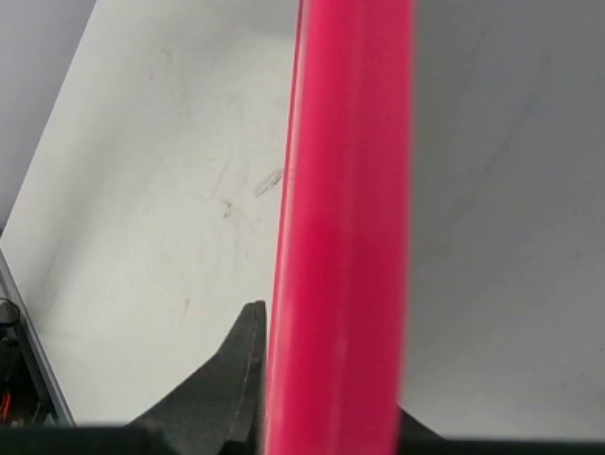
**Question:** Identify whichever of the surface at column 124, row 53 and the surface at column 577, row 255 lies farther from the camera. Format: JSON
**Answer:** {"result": "surface at column 124, row 53"}

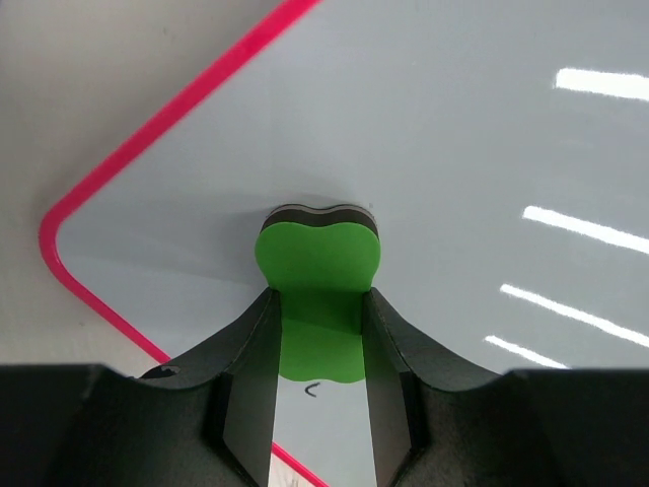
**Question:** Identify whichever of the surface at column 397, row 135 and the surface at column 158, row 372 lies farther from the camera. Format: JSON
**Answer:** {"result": "surface at column 397, row 135"}

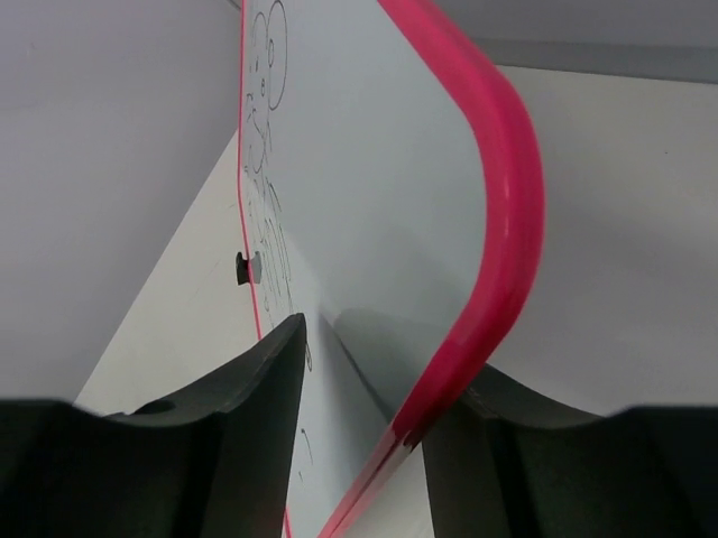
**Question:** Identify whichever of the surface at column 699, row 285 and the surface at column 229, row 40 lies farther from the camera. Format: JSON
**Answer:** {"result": "surface at column 229, row 40"}

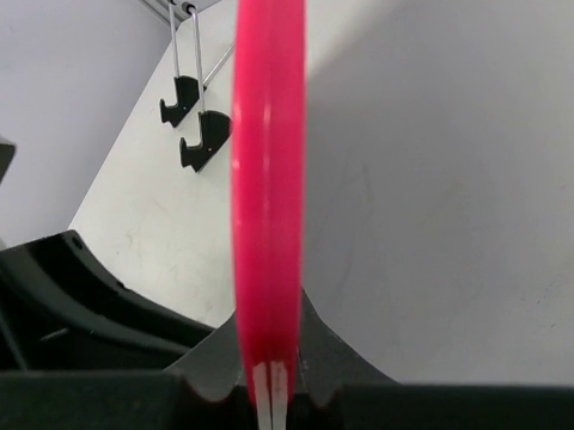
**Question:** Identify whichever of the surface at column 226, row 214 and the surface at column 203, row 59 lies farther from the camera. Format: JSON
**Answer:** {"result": "surface at column 203, row 59"}

